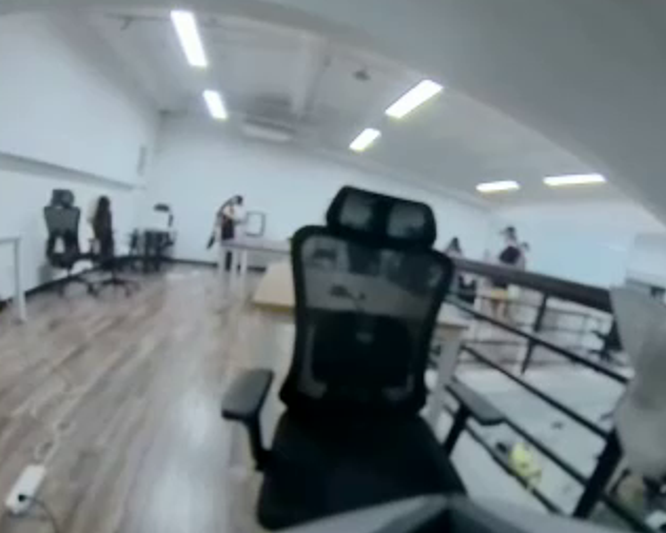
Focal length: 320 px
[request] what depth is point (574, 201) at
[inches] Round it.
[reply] ~201 in
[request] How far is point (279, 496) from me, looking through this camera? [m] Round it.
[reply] ~0.57 m
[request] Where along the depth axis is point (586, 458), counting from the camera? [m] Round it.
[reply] ~1.64 m
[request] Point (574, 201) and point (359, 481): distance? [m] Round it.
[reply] ~6.68 m
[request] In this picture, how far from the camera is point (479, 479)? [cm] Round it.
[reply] ~111 cm
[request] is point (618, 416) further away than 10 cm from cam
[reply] yes
